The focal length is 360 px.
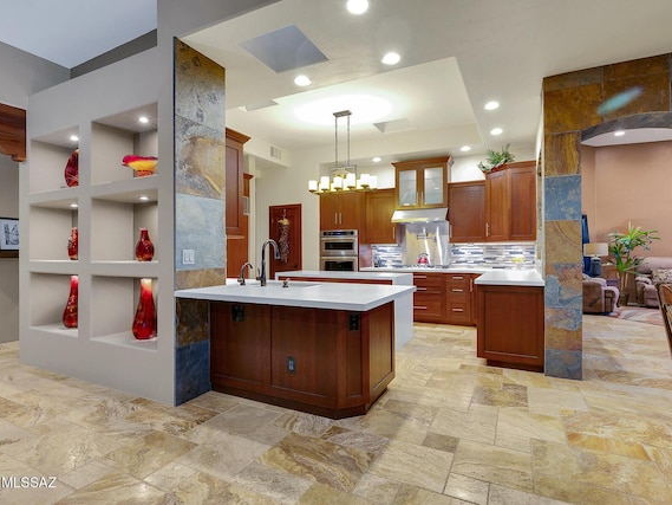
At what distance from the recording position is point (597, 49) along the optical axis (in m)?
2.94

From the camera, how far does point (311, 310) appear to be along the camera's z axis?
2.59 metres

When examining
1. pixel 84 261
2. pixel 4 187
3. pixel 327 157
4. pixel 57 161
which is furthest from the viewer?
pixel 327 157

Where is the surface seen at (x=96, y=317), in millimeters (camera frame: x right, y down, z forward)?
(-2156, 584, 3253)

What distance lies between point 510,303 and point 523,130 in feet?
8.95

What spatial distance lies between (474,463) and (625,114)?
312cm

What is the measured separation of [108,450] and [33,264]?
8.37ft

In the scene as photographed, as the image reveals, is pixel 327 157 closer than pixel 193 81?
No

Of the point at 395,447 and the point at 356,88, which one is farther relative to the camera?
the point at 356,88

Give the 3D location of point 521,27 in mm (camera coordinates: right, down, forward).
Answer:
(1323, -1602, 2617)

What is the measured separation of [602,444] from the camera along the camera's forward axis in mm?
2226

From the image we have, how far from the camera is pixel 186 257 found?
283cm

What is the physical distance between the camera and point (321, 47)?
9.11ft

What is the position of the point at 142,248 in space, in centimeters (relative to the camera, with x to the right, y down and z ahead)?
(-171, -3, 319)

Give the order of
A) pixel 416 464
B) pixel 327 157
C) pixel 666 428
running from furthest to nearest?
pixel 327 157
pixel 666 428
pixel 416 464

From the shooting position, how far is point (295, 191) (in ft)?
23.9

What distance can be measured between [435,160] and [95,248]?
5.15 meters

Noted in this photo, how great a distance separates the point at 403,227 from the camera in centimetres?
689

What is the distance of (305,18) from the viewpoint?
2.42 metres

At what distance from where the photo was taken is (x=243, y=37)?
2682mm

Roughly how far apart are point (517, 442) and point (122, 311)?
3463mm

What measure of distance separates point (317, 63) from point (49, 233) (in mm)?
3372

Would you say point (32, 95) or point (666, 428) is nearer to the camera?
point (666, 428)
